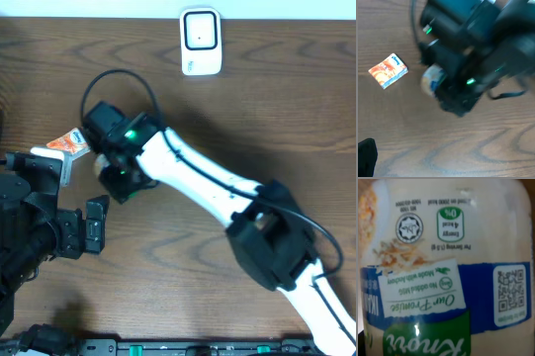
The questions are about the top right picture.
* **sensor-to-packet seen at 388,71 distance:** 0.388m.
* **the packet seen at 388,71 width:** 0.073m.
